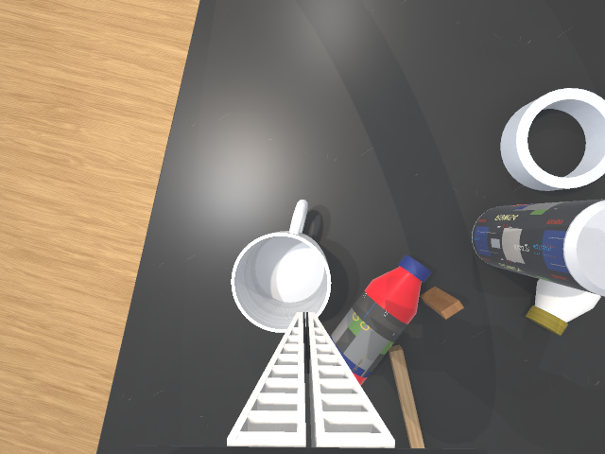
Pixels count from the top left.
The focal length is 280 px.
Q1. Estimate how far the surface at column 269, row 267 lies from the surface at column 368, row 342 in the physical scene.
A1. Approximately 5 inches.

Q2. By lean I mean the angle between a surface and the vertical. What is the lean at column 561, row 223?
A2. Approximately 0°.

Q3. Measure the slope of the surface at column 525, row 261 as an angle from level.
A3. Approximately 90°.

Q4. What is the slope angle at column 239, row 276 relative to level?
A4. Approximately 89°.

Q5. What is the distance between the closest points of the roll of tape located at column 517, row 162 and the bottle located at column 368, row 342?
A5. Approximately 5 inches.

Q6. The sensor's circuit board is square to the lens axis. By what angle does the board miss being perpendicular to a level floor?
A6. Approximately 86°.

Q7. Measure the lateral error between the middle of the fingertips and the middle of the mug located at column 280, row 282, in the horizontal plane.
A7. Approximately 1 inch.

